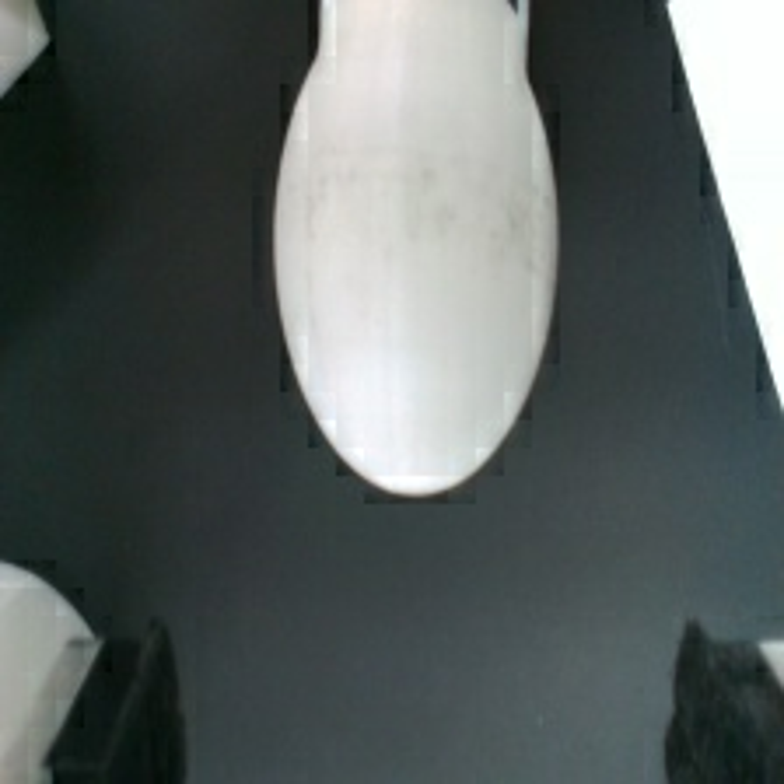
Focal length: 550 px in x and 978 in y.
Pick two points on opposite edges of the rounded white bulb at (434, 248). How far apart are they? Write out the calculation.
True size ≈ 5.5 cm
Edges: (274, 248), (558, 248)
Size in pixels = 558 − 274 = 284 px
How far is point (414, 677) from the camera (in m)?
0.160
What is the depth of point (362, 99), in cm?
9.6
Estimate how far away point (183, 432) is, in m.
0.154
